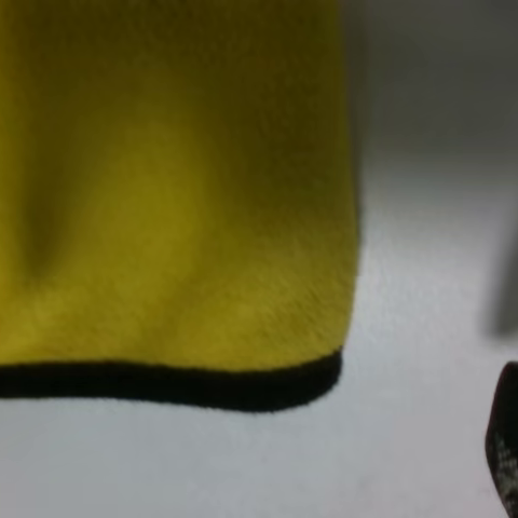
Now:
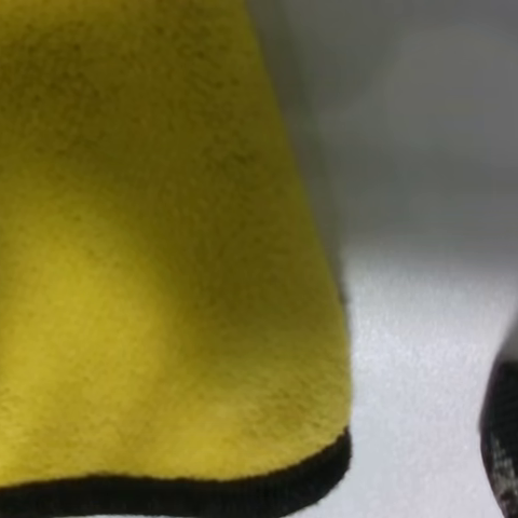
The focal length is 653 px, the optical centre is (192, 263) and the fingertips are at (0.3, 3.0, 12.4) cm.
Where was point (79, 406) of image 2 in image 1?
[109, 298]
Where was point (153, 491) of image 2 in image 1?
[164, 380]
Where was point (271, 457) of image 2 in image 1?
[277, 356]
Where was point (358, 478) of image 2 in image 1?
[345, 393]
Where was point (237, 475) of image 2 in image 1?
[245, 368]
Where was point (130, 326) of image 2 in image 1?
[172, 230]
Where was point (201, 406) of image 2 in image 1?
[226, 304]
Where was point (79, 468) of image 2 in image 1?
[98, 353]
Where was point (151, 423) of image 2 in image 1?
[174, 318]
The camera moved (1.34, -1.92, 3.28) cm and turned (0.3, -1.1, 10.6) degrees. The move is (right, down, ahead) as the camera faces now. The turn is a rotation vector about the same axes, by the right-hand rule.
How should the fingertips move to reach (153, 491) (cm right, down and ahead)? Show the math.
Same point in image 1: (164, 380)
Lens distortion: small
Without the rotation = (164, 380) rotated by (-0.3, 1.1, -10.6) degrees = (199, 385)
Shift in y = 385 − 491 = -106 px
Pixels from centre = 385 − 263 = 122 px
Depth = (focal length × move down − pixels from centre × move ahead) / shift = (653 × (-1.92) − 122 × 3.28) / (-106) = (-1253.76 − 400.16) / (-106) = -1653.92 / (-106) = 15.6 cm
Right of the camera = (x − centre x) × depth / focal length = (153 − 192) × 15.6 / 653 = -0.9 cm
Down from the camera = (y − centre y) × depth / focal length = (491 − 263) × 15.6 / 653 = 5.4 cm
From the fingertips = (right, down, depth) − fingertips = (-0.9, 5.4, 15.6) − (0.3, 3.0, 12.4) = (-1.2, 2.4, 3.2) cm
Between the fingers? no
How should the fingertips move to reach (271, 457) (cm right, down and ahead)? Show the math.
Same point in image 1: (277, 356)
Lens distortion: small
Without the rotation = (277, 356) rotated by (-0.3, 1.1, -10.6) degrees = (306, 341)
Shift in y = 341 − 457 = -116 px
Pixels from centre = 341 − 263 = 78 px
Depth = (focal length × move down − pixels from centre × move ahead) / shift = (653 × (-1.92) − 78 × 3.28) / (-116) = (-1253.76 − 255.84) / (-116) = -1509.6 / (-116) = 13.0 cm
Right of the camera = (x − centre x) × depth / focal length = (271 − 192) × 13.0 / 653 = 1.6 cm
Down from the camera = (y − centre y) × depth / focal length = (457 − 263) × 13.0 / 653 = 3.9 cm
From the fingertips = (right, down, depth) − fingertips = (1.6, 3.9, 13.0) − (0.3, 3.0, 12.4) = (1.3, 0.9, 0.6) cm
Between the fingers? maybe
